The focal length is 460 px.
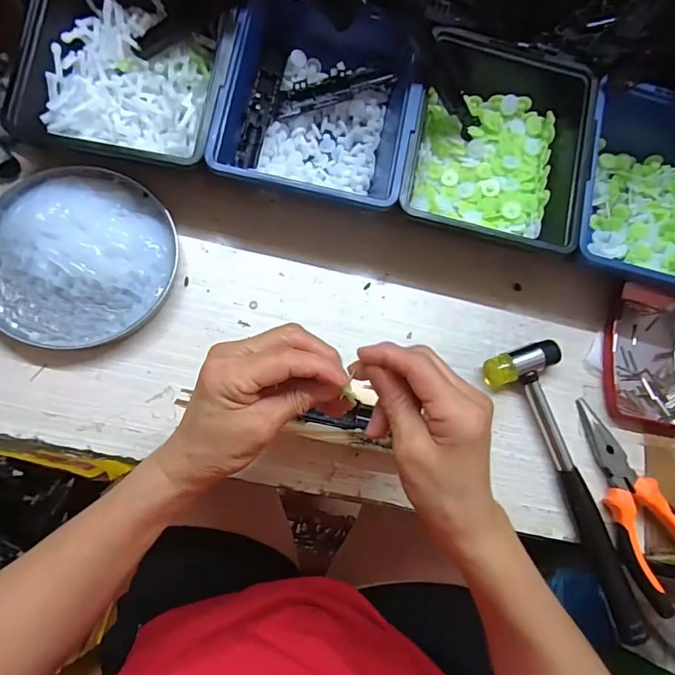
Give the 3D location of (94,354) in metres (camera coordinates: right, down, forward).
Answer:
(-0.186, 0.013, 0.355)

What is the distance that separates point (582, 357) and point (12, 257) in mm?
473

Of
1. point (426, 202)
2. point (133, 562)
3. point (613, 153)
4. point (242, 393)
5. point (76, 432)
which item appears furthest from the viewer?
point (613, 153)

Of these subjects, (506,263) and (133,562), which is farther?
(506,263)

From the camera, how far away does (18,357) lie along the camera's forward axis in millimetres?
344

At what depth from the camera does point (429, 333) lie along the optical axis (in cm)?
39.5

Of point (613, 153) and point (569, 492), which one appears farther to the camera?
point (613, 153)

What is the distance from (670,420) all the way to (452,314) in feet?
0.688

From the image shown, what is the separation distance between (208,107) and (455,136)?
0.687 feet

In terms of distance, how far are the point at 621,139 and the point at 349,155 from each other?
252mm

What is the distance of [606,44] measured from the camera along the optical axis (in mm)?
380

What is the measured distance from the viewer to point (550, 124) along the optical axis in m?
0.412

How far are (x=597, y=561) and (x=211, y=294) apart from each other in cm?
36.8

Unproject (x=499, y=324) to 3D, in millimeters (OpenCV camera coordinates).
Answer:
(141, -11, 405)

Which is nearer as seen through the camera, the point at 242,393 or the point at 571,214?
the point at 242,393

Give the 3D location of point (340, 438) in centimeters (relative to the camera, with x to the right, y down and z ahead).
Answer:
(0.2, 7.4, 34.2)

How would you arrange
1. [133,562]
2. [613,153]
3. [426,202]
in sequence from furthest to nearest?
[613,153]
[426,202]
[133,562]

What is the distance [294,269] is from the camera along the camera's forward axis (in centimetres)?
39.1

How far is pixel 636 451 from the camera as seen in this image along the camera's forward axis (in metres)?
0.401

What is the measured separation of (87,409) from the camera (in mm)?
343

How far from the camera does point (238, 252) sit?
1.282 ft

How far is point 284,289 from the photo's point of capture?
386 mm

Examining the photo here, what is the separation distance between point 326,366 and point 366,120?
0.262 m
